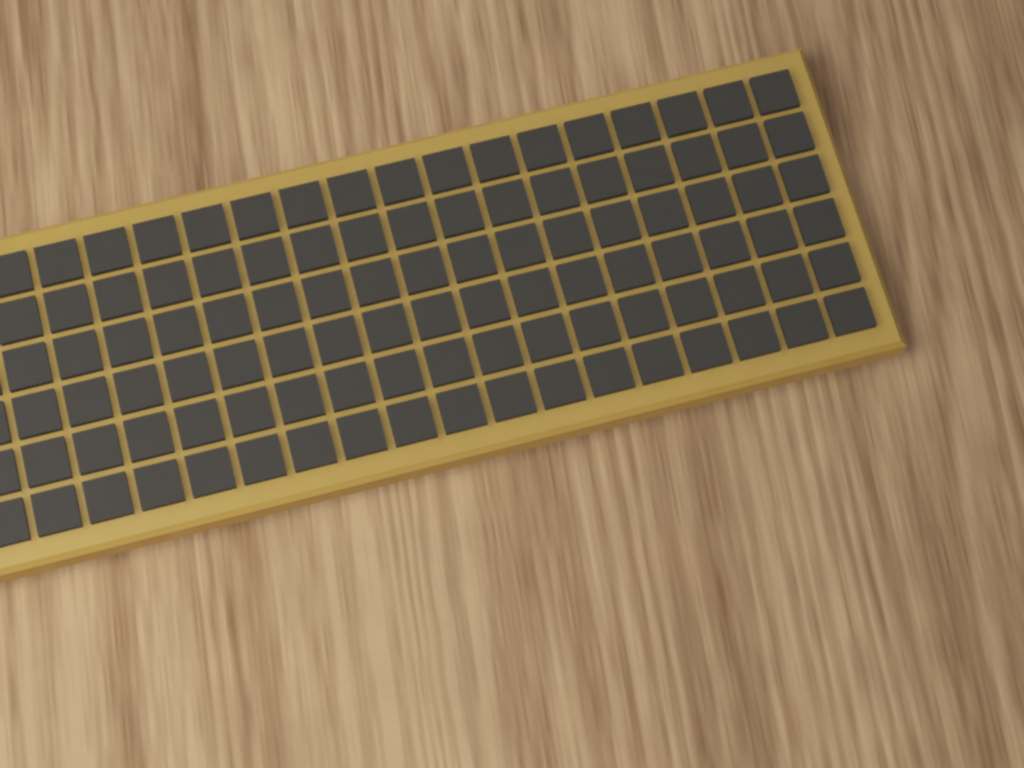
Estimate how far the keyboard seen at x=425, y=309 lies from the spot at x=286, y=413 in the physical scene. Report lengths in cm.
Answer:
7cm
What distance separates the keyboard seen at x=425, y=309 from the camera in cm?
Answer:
72cm
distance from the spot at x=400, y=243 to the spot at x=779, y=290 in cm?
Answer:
15cm
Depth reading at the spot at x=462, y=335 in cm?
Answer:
72cm
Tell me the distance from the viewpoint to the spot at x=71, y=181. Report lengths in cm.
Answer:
75cm
